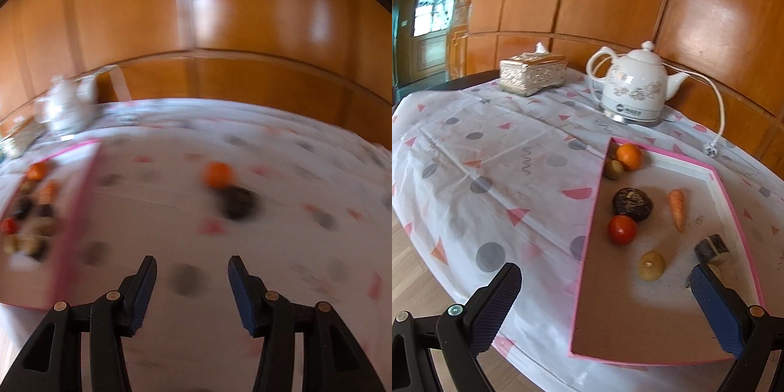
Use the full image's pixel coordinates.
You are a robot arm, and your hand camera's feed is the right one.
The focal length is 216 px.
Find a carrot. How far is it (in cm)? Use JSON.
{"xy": [678, 209], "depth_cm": 25.6}
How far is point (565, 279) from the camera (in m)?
0.180
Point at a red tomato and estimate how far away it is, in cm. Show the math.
Pixel: (622, 229)
Edges: (622, 215), (622, 245)
Size in the image = 245 - 215 = 30 px
Actual size ~ 2.9 cm
Depth = focal length * actual size / size in the image = 216 * 2.9 / 30 = 20.9 cm
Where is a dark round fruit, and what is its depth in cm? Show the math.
Pixel: (633, 204)
Edges: (613, 197), (652, 210)
Size in the image = sqrt((652 - 613)**2 + (210 - 197)**2) = 41 px
Actual size ~ 4.5 cm
Depth = focal length * actual size / size in the image = 216 * 4.5 / 41 = 23.7 cm
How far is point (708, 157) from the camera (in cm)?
38.6
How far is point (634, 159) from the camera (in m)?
0.296
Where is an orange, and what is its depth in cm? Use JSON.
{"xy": [629, 156], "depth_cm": 29.4}
